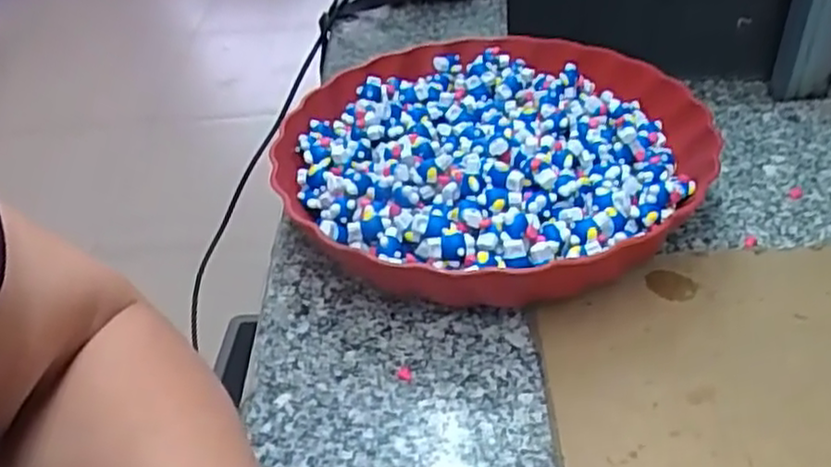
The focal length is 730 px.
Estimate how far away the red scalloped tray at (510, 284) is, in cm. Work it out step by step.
Endpoints: (271, 168), (720, 168)
Real size ≈ 26.8 cm
Size in the image = 720 - 271 = 449 px
Distance = focal length × real size / size in the image = 730 × 26.8 / 449 = 43.6 cm
